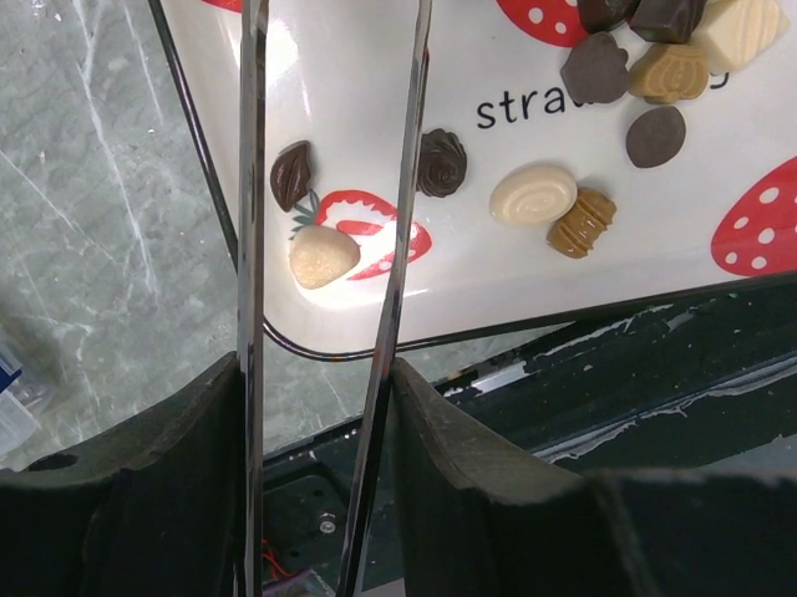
> how much do we shift the wrist sideways to center the fingers on the chocolate at column 441, row 158
a) 49 mm right b) 49 mm left
a) 49 mm right
> fingertips to the strawberry-print tray at column 746, row 214 under 100 mm?
a) Yes b) No
b) No
> How far in front of the end effector tip, along its axis, is the chocolate at column 441, row 158?
a) 43 mm b) 26 mm c) 115 mm d) 70 mm
c) 115 mm
